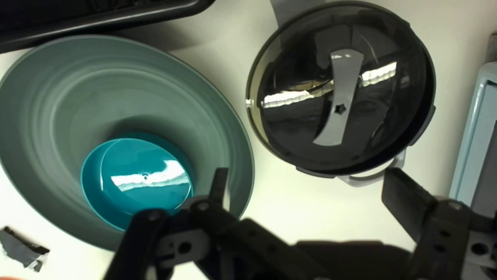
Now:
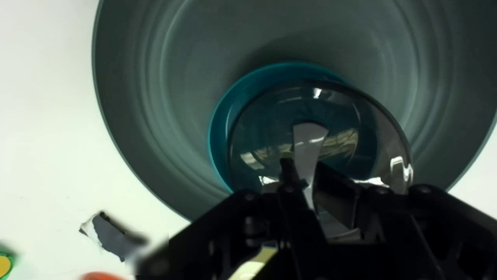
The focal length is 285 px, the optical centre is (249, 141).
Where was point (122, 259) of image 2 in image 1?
[25, 266]
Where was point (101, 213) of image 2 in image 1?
[6, 228]
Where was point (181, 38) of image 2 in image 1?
[62, 110]
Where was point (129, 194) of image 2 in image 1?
[29, 213]
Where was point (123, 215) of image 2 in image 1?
[25, 229]
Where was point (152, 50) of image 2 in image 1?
[40, 117]
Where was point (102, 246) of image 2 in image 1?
[7, 255]
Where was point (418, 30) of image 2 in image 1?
[213, 120]
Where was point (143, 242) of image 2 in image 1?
[43, 250]
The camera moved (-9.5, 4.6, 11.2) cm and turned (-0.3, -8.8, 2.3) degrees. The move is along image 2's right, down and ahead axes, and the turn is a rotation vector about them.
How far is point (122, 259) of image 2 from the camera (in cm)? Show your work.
Same point in image 1: (25, 266)
Lens distortion: small
Without the rotation = (25, 266) rotated by (0.3, 8.8, -2.3) degrees = (93, 259)
Parallax in x = 93 - 122 = -29 px
Pixels from centre = 93 - 249 = -156 px
Depth = (focal length · move right - pixels from centre · move ahead) / parallax = (285 · (-9.5) - (-156) · 11.2) / (-29) = (-2707.5 - (-1747.2)) / (-29) = -960.3 / (-29) = 33.1 cm
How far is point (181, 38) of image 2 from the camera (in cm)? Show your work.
Same point in image 1: (62, 110)
Lens distortion: small
Without the rotation = (62, 110) rotated by (0.3, 8.8, -2.3) degrees = (118, 117)
Parallax in y = 117 - 38 = 79 px
Pixels from centre = 117 - 141 = -24 px
Depth = (focal length · move down - pixels from centre · move ahead) / parallax = (285 · 4.6 - (-24) · 11.2) / 79 = (1311 - (-268.8)) / 79 = 1579.8 / 79 = 20.0 cm
